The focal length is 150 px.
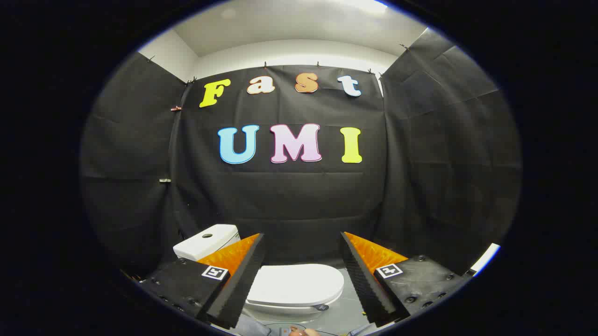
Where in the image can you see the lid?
[295, 283]

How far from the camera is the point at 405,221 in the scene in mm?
818

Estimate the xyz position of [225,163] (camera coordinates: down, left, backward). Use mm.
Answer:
(-84, 527, -953)

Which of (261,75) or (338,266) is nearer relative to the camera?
(338,266)

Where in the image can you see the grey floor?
(343, 312)

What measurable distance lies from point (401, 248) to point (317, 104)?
1.389 metres

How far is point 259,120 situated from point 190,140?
59.0 cm

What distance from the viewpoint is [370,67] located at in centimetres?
123.6

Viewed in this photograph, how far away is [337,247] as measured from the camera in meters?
0.982

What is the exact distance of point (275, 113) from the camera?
1072mm

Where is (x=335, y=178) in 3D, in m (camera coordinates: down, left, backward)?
(0.028, -0.217, -1.004)

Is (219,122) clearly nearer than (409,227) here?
No

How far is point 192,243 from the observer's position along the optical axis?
0.361 m

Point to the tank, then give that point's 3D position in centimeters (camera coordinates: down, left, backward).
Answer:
[206,241], at (26.5, 32.9, -39.9)

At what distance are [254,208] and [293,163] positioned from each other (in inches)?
16.68

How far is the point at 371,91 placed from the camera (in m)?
1.155

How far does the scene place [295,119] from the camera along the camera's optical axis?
106.9 cm

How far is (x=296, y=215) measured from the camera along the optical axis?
3.133 ft

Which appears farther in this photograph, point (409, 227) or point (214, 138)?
point (214, 138)

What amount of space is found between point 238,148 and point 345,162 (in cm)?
75.7
